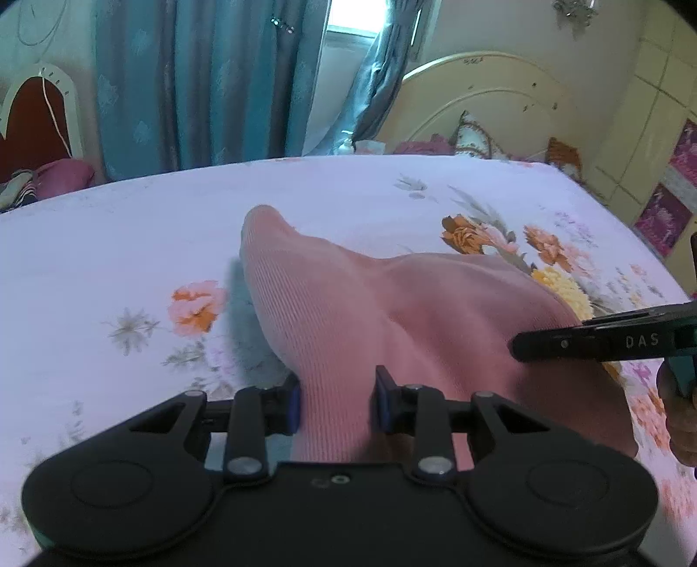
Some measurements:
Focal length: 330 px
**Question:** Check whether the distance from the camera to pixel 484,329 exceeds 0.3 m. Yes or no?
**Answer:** no

